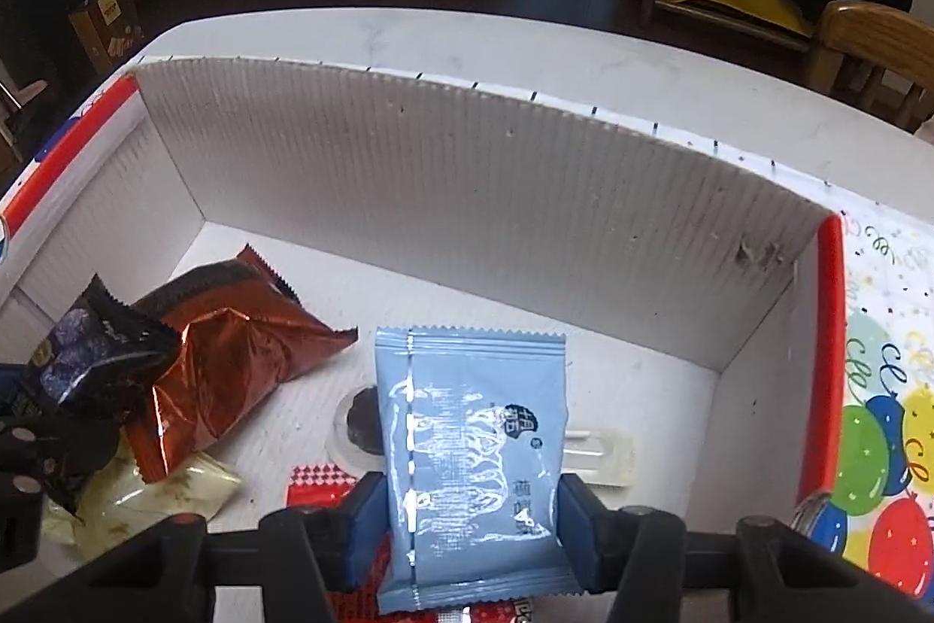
Query: Looking from the camera, where would a wedge on the pale yellow packet at column 147, row 493 stop it from drifting sideways into the light blue snack packet at column 475, row 445, left or right?
Result: right
Query: Which of the light blue snack packet at column 475, row 445 or the pale yellow packet at column 147, row 493 could be slid left, as the camera sees it, without getting any closer to the other?
Result: the pale yellow packet
